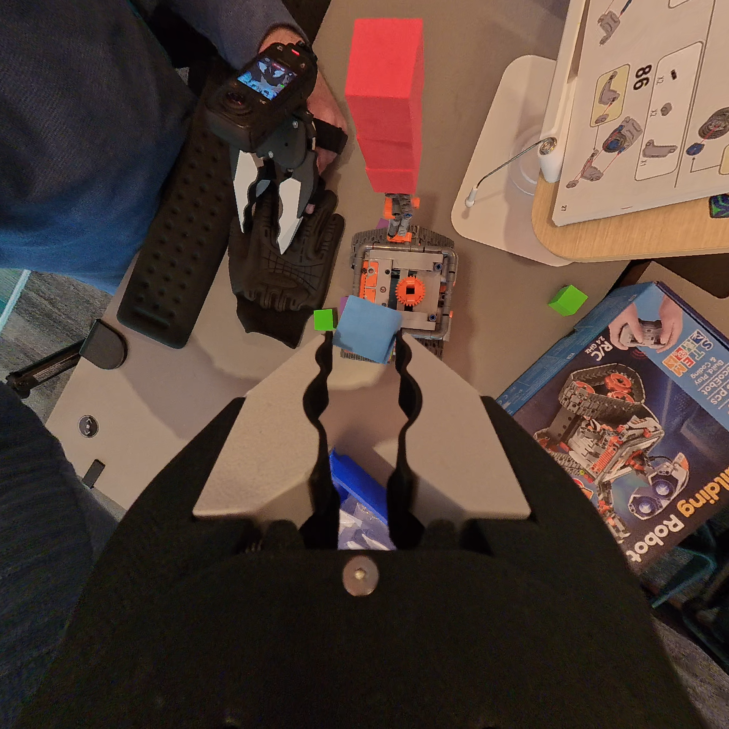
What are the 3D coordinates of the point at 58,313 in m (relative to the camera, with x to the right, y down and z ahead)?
(-1.666, -0.276, 1.664)

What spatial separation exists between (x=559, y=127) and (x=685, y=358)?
278 mm

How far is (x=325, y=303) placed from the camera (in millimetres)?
422

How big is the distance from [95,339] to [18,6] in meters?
0.351

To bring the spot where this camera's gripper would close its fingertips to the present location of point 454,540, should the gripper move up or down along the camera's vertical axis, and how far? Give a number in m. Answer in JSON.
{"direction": "down", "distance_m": 0.048}

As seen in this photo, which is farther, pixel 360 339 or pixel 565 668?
pixel 360 339

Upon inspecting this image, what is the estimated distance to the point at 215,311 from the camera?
0.442 m

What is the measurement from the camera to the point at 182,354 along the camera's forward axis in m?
0.451

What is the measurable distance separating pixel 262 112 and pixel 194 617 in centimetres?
32.1

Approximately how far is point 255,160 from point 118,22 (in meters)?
0.175

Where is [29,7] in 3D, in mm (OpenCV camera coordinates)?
(-273, -291, 249)

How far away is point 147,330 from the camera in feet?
1.410

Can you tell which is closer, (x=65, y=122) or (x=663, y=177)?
(x=663, y=177)

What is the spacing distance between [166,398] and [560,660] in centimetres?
52.6

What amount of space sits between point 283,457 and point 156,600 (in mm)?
32

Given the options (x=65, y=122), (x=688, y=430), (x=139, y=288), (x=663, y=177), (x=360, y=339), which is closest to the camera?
(x=360, y=339)

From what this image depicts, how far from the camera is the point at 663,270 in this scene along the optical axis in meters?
0.372

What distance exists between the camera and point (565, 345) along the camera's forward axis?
1.205ft

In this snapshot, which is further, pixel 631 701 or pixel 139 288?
pixel 139 288

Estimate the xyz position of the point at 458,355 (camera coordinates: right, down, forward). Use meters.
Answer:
(0.125, -0.011, 0.405)

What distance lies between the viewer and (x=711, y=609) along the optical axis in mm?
973

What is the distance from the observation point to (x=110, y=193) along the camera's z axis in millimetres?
356

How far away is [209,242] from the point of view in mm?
417

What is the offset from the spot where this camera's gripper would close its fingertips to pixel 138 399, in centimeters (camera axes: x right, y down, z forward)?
(-34.1, 6.7, 30.9)

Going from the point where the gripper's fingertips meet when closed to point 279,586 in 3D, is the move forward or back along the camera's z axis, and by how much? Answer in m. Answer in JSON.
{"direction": "back", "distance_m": 0.104}

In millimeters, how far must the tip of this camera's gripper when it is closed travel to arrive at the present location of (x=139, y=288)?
423

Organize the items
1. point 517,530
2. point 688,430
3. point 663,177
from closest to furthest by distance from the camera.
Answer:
point 517,530 → point 663,177 → point 688,430
